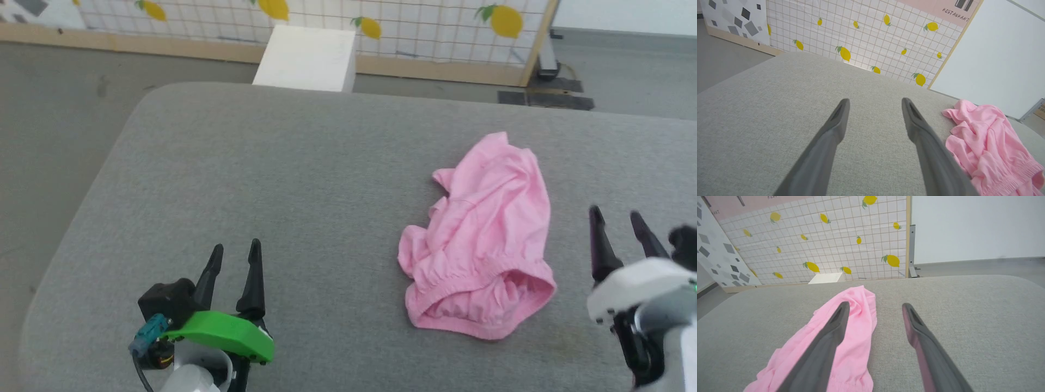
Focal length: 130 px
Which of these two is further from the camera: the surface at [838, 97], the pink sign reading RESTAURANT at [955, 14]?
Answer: pink sign reading RESTAURANT at [955, 14]
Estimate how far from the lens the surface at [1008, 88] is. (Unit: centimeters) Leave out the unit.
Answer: 112.3
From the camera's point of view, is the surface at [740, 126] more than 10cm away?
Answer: Yes.
